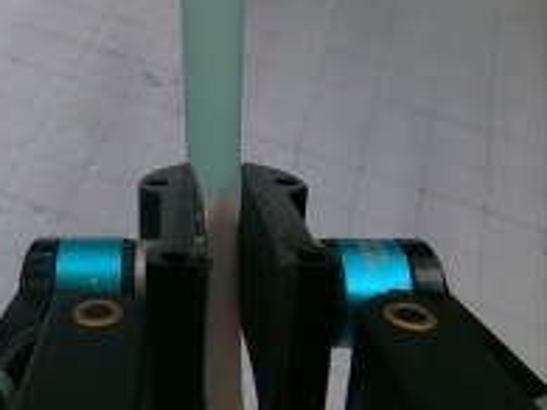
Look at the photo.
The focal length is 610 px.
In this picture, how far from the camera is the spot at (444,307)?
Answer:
0.074 m.
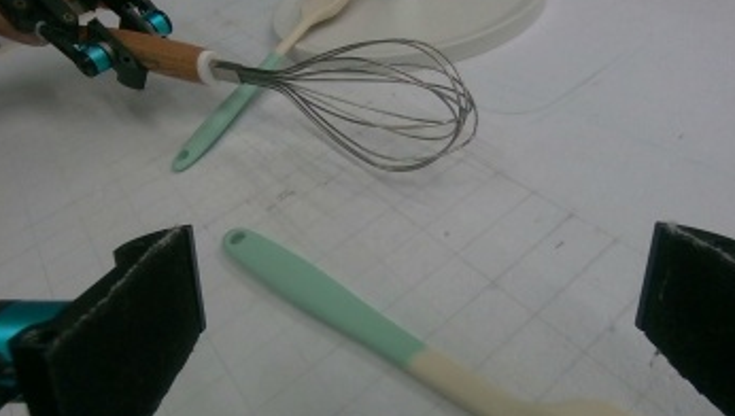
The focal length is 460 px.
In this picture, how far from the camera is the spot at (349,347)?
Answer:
0.163 m.
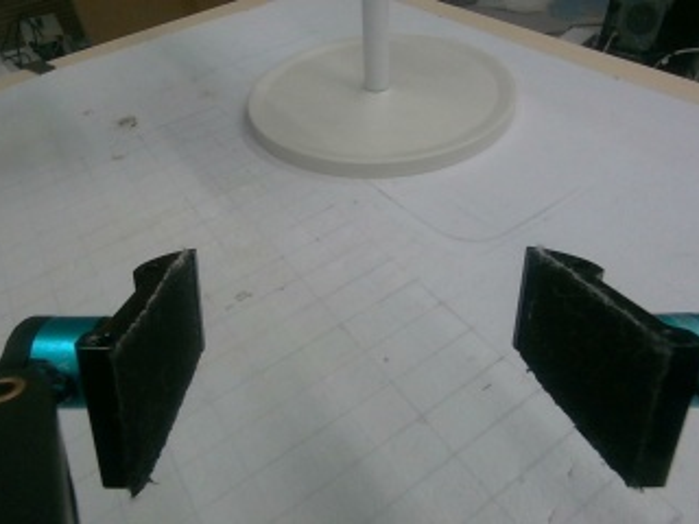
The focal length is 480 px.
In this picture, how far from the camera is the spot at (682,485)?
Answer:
0.178 m.
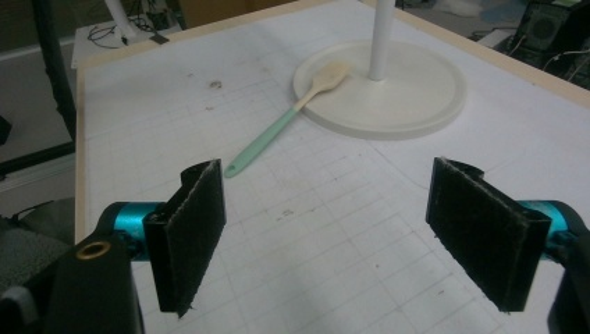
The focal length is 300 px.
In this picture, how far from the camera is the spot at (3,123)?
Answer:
1.469 m.
